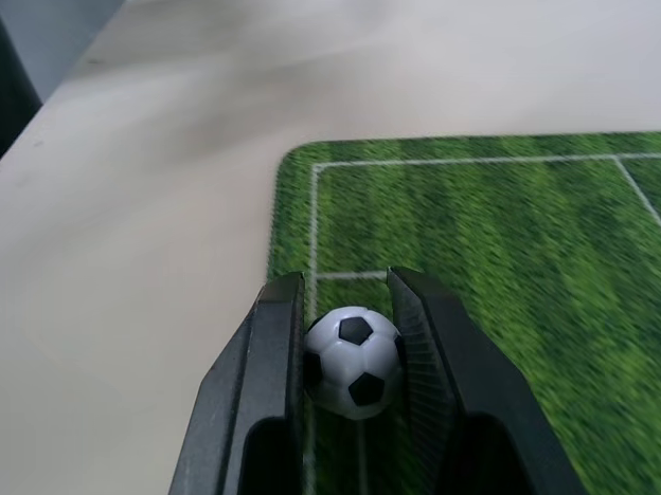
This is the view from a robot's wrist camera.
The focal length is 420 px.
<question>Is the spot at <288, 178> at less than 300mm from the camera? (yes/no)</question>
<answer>yes</answer>
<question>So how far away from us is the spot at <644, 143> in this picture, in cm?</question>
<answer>approximately 14.3cm</answer>
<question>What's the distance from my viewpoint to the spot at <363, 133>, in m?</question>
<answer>approximately 0.154m</answer>
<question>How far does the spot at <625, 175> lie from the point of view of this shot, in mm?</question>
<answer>approximately 134mm</answer>
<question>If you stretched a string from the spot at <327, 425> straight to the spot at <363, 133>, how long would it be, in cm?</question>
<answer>approximately 10.3cm</answer>
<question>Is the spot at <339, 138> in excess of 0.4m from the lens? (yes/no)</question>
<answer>no</answer>
